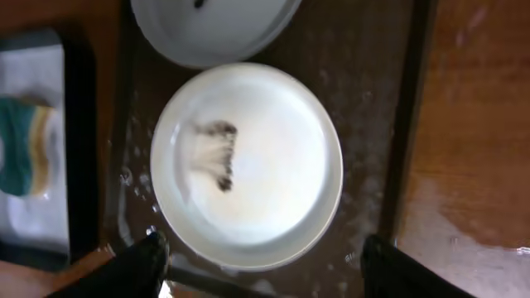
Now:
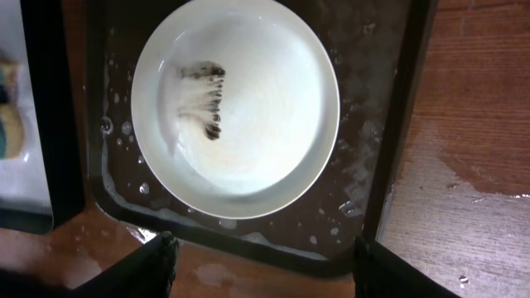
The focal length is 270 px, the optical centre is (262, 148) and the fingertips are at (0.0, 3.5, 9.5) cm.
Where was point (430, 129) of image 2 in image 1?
[428, 185]
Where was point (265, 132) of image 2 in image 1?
[274, 185]
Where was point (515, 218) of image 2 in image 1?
[518, 271]
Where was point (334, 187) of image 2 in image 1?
[340, 240]
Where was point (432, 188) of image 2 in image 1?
[435, 241]
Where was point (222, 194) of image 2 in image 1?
[232, 244]
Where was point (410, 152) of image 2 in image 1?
[411, 207]
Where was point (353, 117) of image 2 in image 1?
[355, 173]
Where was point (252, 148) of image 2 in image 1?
[261, 200]
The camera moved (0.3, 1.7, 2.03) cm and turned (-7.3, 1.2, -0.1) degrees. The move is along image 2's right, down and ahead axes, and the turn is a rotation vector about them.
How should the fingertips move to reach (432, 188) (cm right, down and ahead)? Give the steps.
Match in image 1: (435, 241)
Lens distortion: small, but the parallax is too slight for a reliable depth
Depth by eye ≈ 20.9 cm
Right of the camera ≈ 13.3 cm
Down from the camera ≈ 3.2 cm
From the fingertips = (right, down, depth) − fingertips = (13.3, 3.2, 20.9) − (0.0, 3.5, 9.5) = (13.3, -0.3, 11.4) cm
Between the fingers? no
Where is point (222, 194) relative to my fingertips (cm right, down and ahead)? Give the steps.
Match in image 1: (232, 244)
Lens distortion: small
Corrected for the turn = (232, 244) rotated by (7.3, -1.2, 0.1) degrees = (227, 207)
Parallax in y = 207 − 194 = 13 px
Pixels from centre = 207 − 148 = 59 px
Depth = (focal length × move down − pixels from centre × move ahead) / parallax = (270 × 1.7 − 59 × 2.03) / 13 = (459 − 119.77) / 13 = 339.23 / 13 = 26.1 cm
Right of the camera ≈ -3.9 cm
Down from the camera ≈ 4.6 cm
From the fingertips = (right, down, depth) − fingertips = (-3.9, 4.6, 26.1) − (0.0, 3.5, 9.5) = (-3.9, 1.1, 16.6) cm
Between the fingers? no
